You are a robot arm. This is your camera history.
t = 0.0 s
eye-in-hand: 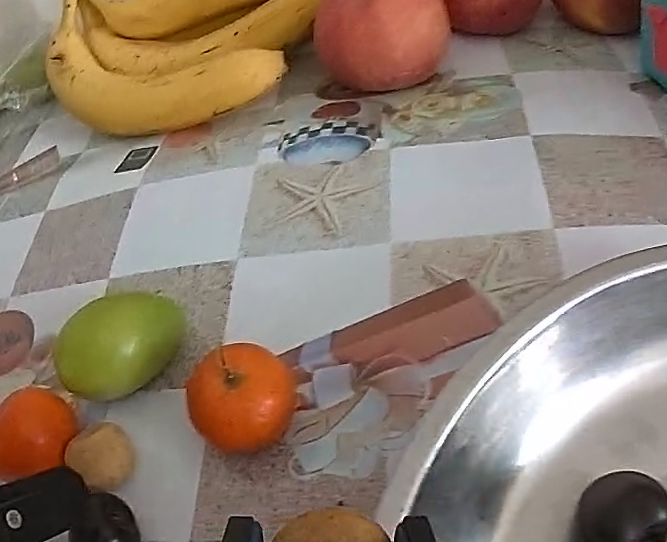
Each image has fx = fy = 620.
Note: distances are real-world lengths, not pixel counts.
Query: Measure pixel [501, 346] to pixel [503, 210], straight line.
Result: About 9.2 centimeters
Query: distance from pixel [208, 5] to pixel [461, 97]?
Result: About 16.9 centimeters
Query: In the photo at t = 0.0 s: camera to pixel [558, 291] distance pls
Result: About 17.9 centimeters
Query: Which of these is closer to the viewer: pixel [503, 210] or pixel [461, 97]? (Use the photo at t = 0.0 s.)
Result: Pixel [503, 210]
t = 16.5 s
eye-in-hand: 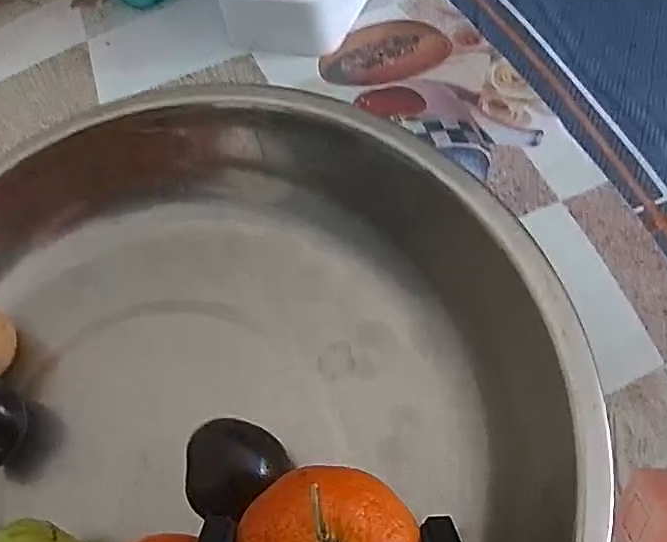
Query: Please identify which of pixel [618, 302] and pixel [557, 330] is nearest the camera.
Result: Pixel [557, 330]
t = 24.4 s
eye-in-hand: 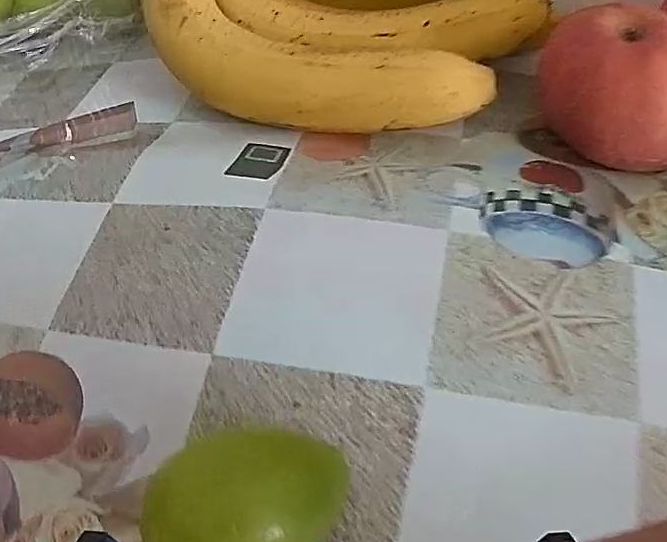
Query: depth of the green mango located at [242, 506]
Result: About 12.7 centimeters
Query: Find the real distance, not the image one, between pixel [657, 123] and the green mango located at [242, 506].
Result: About 19.1 centimeters
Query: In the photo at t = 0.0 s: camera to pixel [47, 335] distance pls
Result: About 27.0 centimeters
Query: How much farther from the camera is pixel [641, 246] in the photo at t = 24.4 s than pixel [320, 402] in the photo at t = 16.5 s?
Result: 3.8 centimeters
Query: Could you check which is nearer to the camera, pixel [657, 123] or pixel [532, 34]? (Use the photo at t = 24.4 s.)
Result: Pixel [657, 123]
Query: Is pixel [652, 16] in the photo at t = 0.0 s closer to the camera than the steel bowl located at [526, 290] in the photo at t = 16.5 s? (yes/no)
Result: No
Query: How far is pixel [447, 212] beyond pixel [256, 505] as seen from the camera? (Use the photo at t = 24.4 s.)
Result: About 9.1 centimeters
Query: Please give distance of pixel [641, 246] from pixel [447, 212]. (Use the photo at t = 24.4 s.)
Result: About 7.3 centimeters
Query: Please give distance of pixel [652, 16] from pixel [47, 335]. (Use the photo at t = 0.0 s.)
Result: About 33.5 centimeters
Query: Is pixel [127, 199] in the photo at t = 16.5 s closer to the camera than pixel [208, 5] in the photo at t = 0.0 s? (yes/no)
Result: Yes
